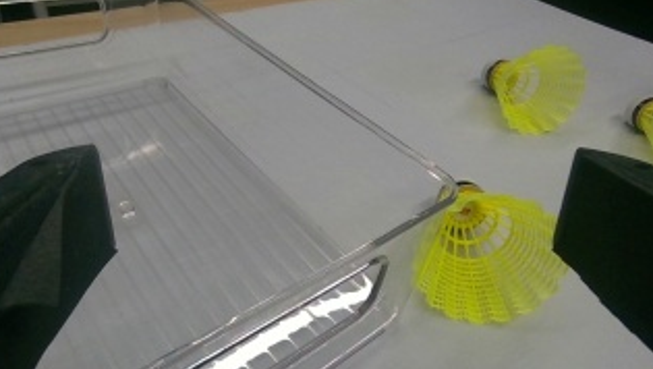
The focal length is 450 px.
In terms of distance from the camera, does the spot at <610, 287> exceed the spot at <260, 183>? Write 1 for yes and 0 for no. 0
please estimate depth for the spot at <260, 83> 23.3 centimeters
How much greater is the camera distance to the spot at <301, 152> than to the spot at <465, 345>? 7.1 centimeters
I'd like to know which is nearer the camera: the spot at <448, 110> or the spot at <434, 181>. the spot at <434, 181>
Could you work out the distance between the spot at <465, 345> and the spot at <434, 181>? 8.3 centimeters
